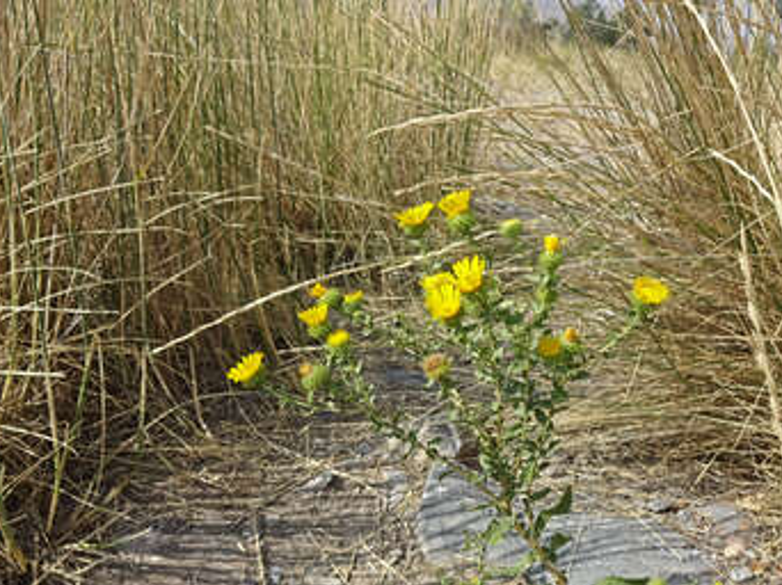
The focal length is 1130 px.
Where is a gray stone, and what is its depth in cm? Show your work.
Position in the image: (575, 558)
Endpoints: (419, 513), (709, 574)
Apparent span = sqrt((709 - 419)^2 + (574 - 513)^2) = 296 px
Actual span ≈ 30.0 cm
Depth = focal length * actual span / apparent span = 1130 * 30.0 / 296 = 114.5 cm
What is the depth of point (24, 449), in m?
1.146
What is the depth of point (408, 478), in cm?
129.0
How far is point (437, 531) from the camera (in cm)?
120.6
